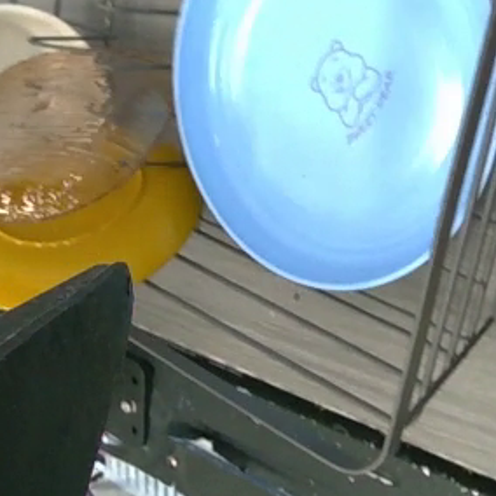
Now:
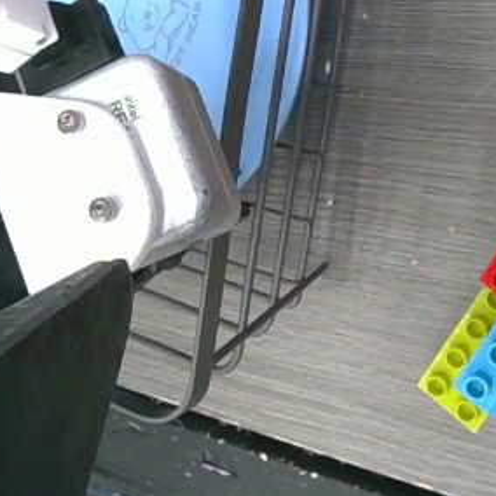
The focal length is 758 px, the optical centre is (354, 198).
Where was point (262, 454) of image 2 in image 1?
[425, 469]
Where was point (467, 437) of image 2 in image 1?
out of view
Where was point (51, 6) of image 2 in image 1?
moved
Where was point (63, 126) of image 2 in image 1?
moved
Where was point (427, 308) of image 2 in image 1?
out of view
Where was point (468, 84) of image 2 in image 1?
out of view
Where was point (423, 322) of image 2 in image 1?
out of view
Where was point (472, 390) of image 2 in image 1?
out of view
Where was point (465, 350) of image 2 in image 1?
out of view
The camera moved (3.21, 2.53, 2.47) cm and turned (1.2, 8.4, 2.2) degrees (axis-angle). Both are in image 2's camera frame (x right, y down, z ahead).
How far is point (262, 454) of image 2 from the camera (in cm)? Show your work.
Same point in image 1: (425, 469)
Lens distortion: small
Without the rotation = (425, 469) rotated by (-1.2, -8.4, -2.2) degrees = (324, 485)
Disparity in x = 324 − 262 = 62 px
Pixels from centre = 324 − 354 = -30 px
Depth = (focal length × move right − pixels from centre × move ahead) ÷ disparity = (758 × 3.21 − (-30) × 2.47) ÷ 62 = (2433.18 − (-74.1)) ÷ 62 = 2507.28 ÷ 62 = 40.4 cm
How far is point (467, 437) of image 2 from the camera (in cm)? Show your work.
Same point in image 1: out of view, so can't triangulate
Depth by eye ≈ 33.9 cm
